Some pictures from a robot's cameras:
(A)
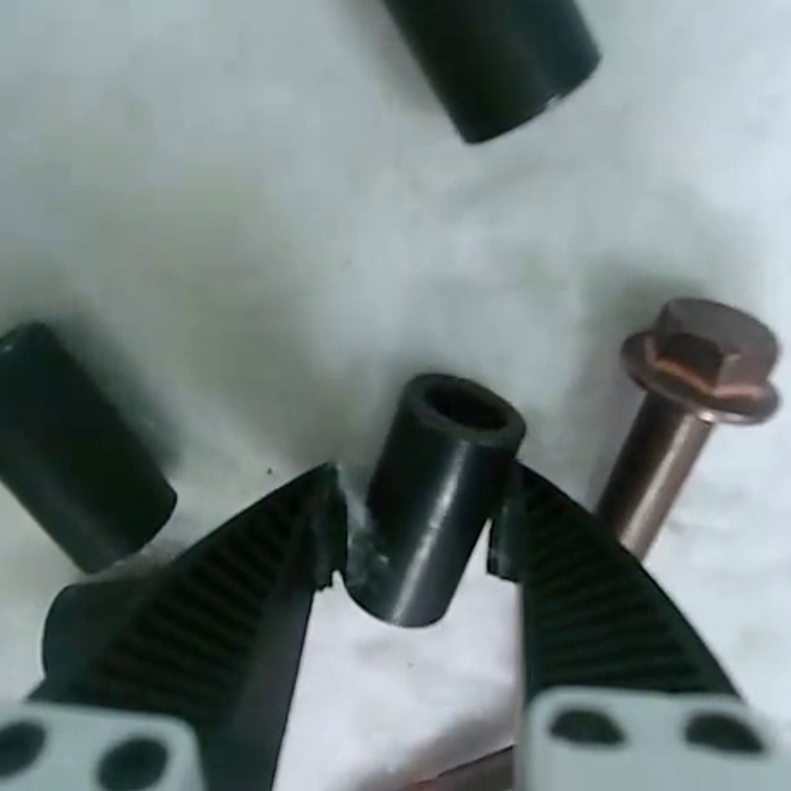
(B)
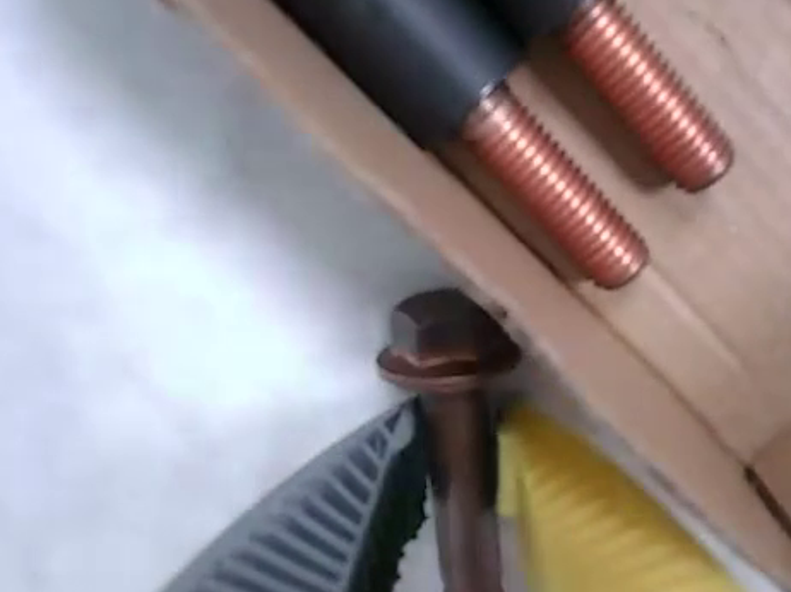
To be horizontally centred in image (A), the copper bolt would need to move left.
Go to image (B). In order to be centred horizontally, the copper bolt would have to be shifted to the left.
